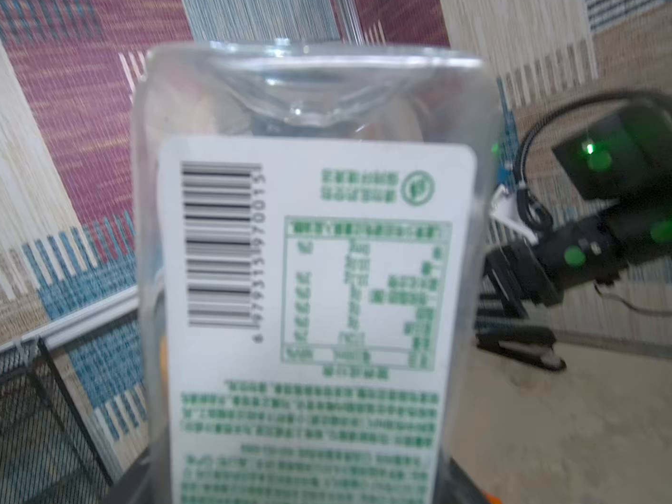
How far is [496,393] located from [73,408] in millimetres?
678

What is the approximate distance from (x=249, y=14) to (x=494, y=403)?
0.814 meters

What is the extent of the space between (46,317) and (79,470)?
21.6 cm

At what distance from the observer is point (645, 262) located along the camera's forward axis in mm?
318

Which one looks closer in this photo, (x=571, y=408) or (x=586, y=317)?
(x=571, y=408)

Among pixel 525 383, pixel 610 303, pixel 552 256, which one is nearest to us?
pixel 552 256

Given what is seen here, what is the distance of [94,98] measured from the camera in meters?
0.430

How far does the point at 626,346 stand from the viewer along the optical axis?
0.666 meters

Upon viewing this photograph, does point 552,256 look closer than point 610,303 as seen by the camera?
Yes

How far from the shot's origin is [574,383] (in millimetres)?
600

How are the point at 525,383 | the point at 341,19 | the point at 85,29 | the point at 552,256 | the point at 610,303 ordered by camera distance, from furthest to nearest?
1. the point at 341,19
2. the point at 610,303
3. the point at 525,383
4. the point at 85,29
5. the point at 552,256

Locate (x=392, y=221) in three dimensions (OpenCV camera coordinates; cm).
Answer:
(0.9, -0.5, 5.3)

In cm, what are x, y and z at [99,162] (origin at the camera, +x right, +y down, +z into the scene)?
(-36.1, -12.9, 43.7)

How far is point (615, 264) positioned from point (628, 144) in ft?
0.313

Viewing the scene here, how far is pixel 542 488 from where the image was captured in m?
0.456

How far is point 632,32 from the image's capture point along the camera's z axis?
20.30 inches

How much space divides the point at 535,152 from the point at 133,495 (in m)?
0.750

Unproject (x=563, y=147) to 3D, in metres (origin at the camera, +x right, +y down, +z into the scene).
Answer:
(0.201, -0.089, 0.320)

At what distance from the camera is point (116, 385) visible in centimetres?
45.8

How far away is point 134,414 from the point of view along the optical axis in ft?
1.562

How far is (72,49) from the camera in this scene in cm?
41.0

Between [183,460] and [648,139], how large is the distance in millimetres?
374

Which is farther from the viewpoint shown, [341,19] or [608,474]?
[341,19]
